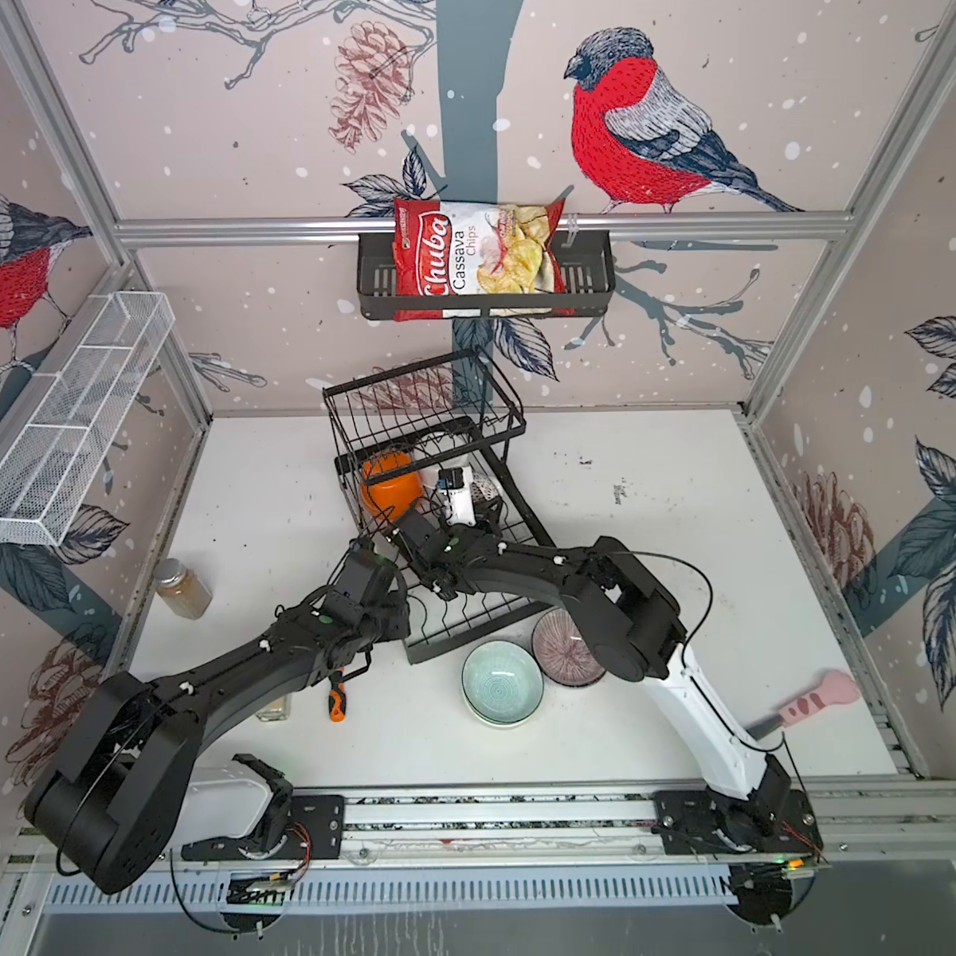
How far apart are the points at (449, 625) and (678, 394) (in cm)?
72.3
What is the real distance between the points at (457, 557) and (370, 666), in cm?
18.1
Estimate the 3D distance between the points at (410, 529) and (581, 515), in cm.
38.4
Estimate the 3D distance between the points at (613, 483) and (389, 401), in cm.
50.3
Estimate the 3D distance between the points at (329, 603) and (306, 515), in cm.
40.5
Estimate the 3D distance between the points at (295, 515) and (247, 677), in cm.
56.7
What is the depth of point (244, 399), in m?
1.25
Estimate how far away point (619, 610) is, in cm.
62.0
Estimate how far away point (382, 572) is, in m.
0.70
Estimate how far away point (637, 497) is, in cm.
109.2
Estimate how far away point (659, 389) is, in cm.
123.7
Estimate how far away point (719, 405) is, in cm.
127.3
